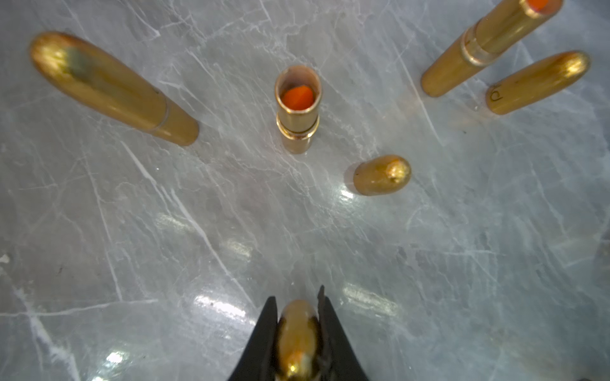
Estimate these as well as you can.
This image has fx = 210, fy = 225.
Along where the gripper points, the separation between its tips and the small rounded gold cap near (382, 176) is 3 cm.
To center on the small rounded gold cap near (382, 176), the arm must translate right.
Along its own axes, the gripper should go toward the gold tube near (87, 74) by 6 cm to the left and 9 cm up.
The gold tube near (87, 74) appears at a camera distance of 6 cm.
